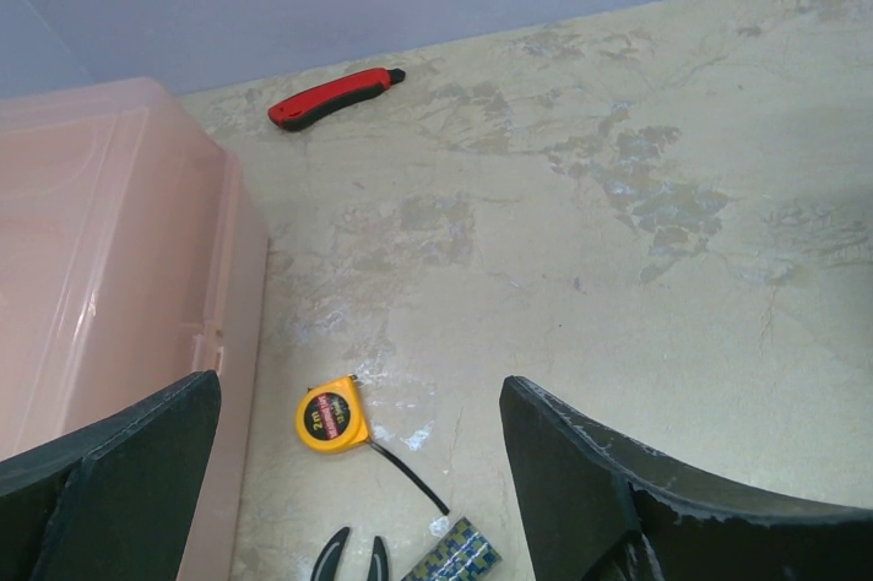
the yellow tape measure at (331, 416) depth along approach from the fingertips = 5.4 in
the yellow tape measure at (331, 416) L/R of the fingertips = left
